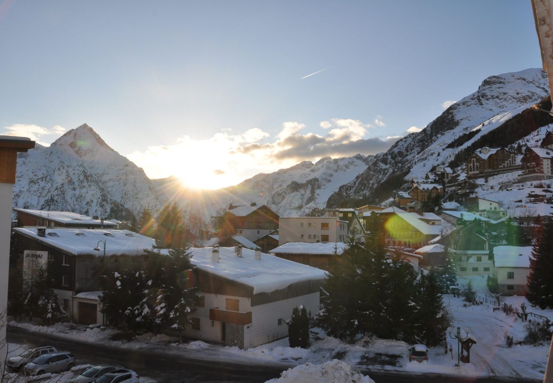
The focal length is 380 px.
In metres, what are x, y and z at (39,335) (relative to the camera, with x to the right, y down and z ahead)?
(-18.00, 10.96, 28.77)

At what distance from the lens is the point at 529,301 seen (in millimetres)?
39469

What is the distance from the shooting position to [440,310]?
29547 mm

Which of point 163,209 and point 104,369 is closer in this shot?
point 104,369

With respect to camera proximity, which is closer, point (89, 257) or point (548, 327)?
point (548, 327)

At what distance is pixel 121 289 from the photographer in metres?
29.2

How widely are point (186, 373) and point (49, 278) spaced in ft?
65.2

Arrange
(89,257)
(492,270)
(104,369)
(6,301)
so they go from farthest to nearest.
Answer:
1. (492,270)
2. (89,257)
3. (104,369)
4. (6,301)

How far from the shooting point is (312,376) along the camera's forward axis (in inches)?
579

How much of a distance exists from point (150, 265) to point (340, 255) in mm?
23063

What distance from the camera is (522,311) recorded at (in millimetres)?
35562

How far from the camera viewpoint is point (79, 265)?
3509 centimetres

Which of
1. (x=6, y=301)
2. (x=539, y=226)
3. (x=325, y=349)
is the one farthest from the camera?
(x=539, y=226)

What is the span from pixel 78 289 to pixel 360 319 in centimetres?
2515

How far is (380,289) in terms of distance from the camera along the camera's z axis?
28203 millimetres

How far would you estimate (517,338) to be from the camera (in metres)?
27.6

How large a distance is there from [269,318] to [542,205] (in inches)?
2969

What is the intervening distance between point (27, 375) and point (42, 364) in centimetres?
1441

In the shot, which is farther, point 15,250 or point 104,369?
point 15,250

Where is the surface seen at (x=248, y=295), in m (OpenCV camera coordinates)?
(-1.95, 7.31, 26.53)

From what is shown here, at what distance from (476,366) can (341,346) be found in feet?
28.6

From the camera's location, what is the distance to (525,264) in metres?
45.1

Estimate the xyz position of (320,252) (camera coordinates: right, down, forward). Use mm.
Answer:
(5782, 8039, 50250)
